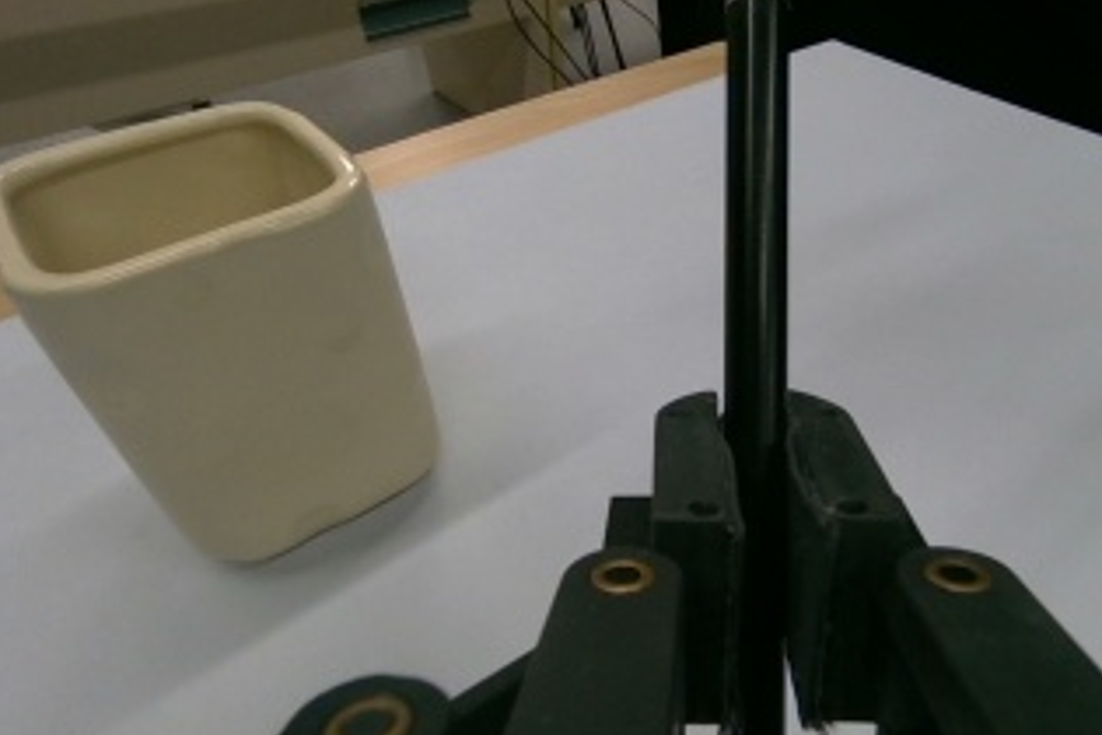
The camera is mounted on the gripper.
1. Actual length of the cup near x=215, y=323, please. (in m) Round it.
0.13 m
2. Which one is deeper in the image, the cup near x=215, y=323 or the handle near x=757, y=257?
the cup
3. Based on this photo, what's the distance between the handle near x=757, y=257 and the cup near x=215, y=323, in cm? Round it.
15 cm
